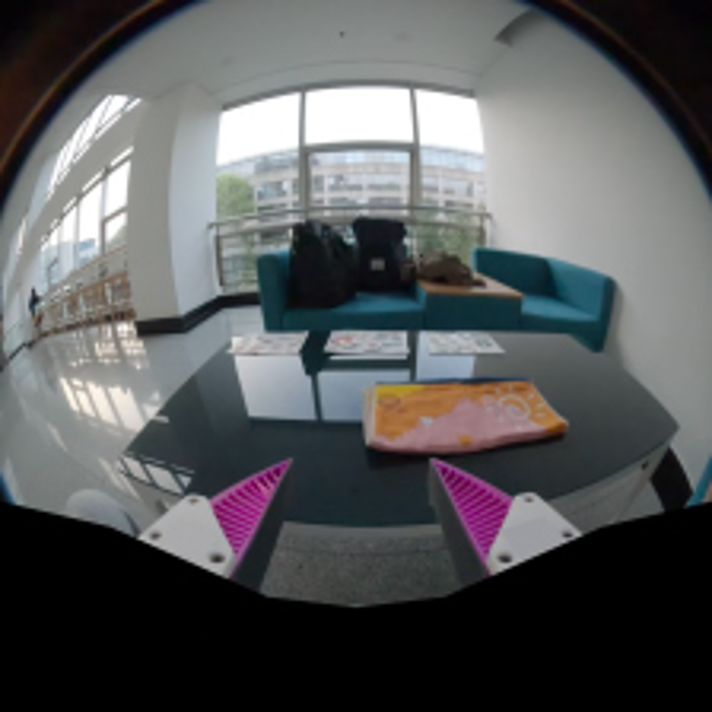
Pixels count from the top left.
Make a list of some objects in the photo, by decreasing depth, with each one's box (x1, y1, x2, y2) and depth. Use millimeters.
black backpack: [353, 216, 413, 292], 1454 mm
teal sofa: [257, 248, 613, 350], 1425 mm
brown bag: [416, 251, 483, 286], 1156 mm
black backpack: [289, 222, 356, 308], 1106 mm
orange and pink towel: [362, 381, 569, 455], 425 mm

